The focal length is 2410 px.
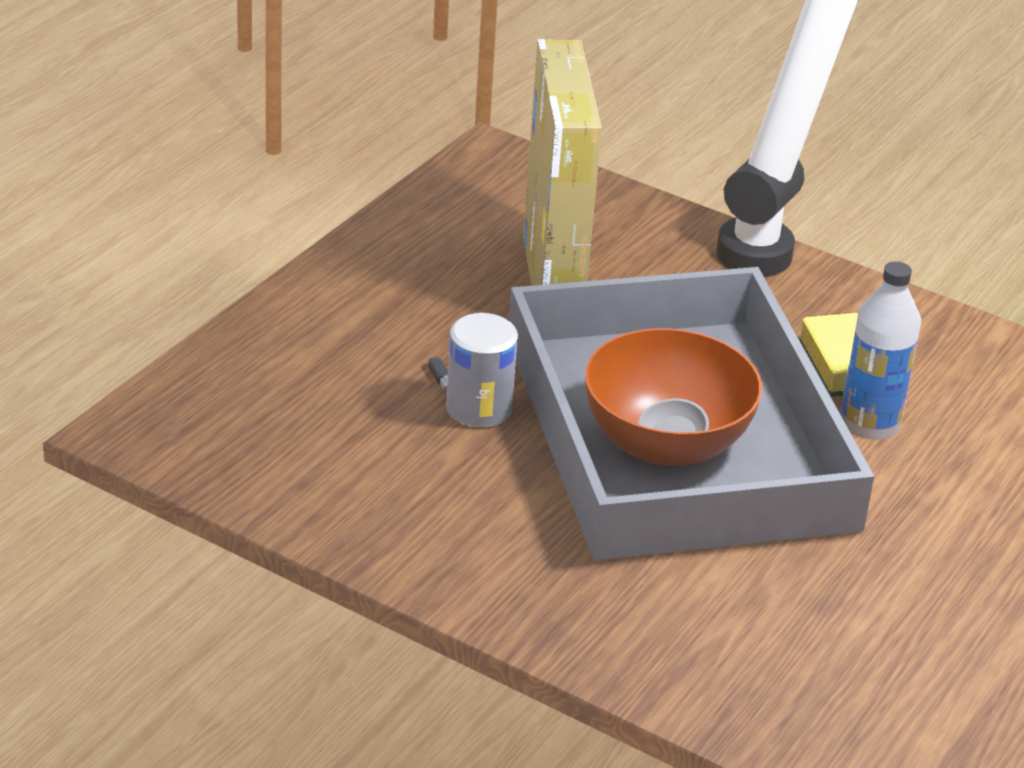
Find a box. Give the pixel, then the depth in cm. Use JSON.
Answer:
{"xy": [561, 165], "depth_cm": 271.0}

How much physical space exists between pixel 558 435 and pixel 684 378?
0.621 ft

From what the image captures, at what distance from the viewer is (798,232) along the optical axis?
13.720 feet

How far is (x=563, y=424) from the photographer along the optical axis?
2.594 meters

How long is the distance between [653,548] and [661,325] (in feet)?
1.337

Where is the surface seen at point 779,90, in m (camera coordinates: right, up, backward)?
(0.314, 0.345, -2.831)

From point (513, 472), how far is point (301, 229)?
155.5cm

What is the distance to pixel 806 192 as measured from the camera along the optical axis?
4290 mm

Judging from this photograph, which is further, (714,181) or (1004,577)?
(714,181)

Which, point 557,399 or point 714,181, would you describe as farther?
point 714,181

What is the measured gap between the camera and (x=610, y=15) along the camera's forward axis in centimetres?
478.8

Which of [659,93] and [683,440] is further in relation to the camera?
[659,93]

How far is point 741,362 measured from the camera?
105.60 inches

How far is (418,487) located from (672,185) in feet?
5.874

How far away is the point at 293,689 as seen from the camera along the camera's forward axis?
125.93 inches

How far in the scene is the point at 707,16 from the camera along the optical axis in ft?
15.777

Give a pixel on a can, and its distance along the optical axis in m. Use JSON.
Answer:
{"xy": [481, 370], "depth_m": 2.637}

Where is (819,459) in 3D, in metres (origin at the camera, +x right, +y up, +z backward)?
(0.340, -0.084, -2.668)

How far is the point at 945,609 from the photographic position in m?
2.487
